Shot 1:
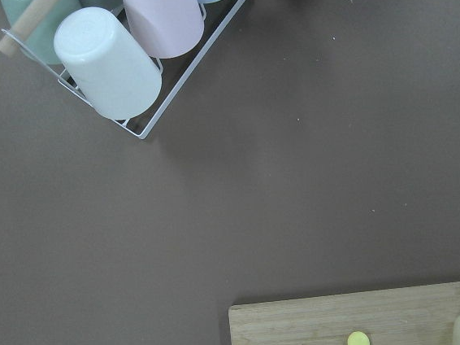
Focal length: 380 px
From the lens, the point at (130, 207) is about 18 inches away.
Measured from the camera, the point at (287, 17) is 19 inches away.
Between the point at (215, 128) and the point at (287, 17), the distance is 7 inches.
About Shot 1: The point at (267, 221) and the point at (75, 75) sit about 10 inches from each other.
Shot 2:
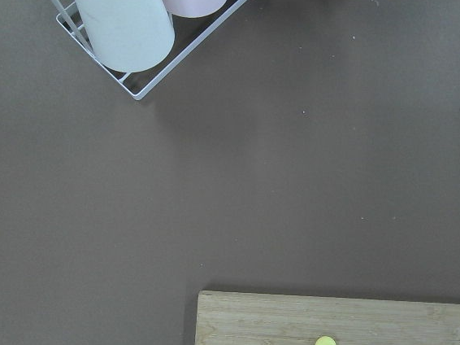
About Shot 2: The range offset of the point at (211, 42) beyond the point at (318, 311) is 2 inches.
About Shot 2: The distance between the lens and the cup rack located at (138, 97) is 17 inches.
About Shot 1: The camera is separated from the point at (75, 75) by 13 inches.
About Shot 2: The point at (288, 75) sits 17 inches from the camera.
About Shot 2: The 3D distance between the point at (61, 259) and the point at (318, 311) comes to 11 inches.
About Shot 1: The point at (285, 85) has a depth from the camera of 18 inches.
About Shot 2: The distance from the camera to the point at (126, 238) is 16 inches.
